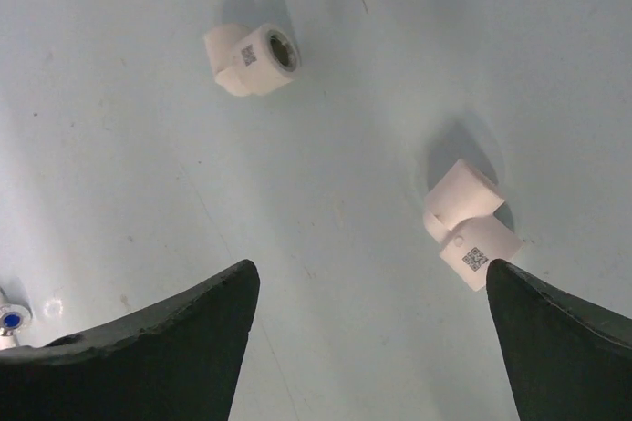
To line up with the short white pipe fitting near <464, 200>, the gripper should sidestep right.
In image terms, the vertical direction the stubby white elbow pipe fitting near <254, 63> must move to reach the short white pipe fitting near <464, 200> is down.
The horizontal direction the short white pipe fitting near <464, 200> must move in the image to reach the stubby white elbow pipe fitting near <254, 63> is left.
